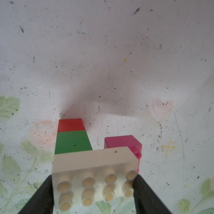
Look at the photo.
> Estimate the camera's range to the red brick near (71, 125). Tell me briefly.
Roughly 0.155 m.
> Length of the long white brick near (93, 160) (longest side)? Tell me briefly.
I'd guess 0.059 m.
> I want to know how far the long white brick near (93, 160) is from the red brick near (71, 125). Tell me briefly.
Best guess: 0.075 m.
